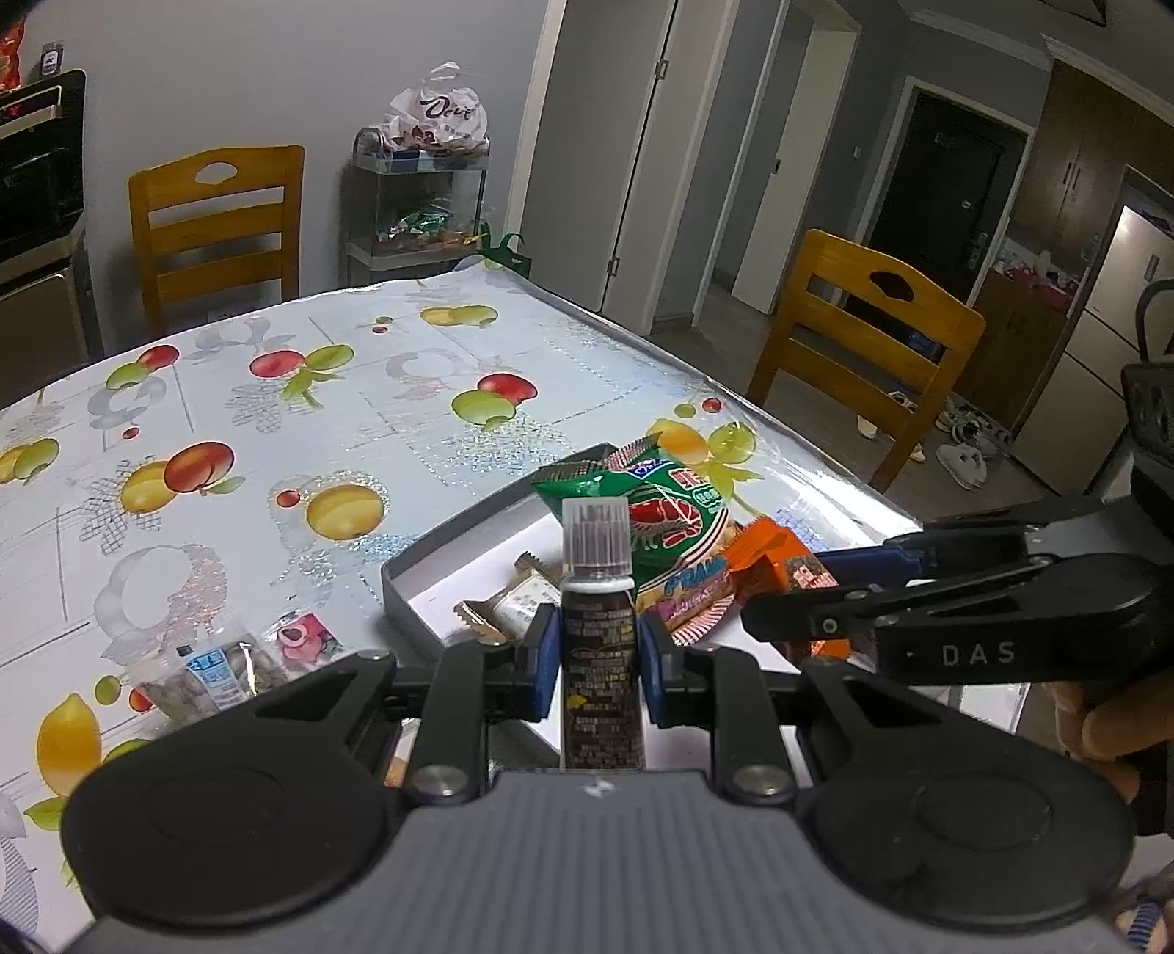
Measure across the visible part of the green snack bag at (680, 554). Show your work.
True size ≈ 11.3 cm
Edges: (600, 460), (726, 608)
Apparent size = √((726 - 600)² + (608 - 460)²) = 194 px
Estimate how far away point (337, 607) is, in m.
0.287
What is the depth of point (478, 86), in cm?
125.5
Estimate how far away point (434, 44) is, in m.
1.068
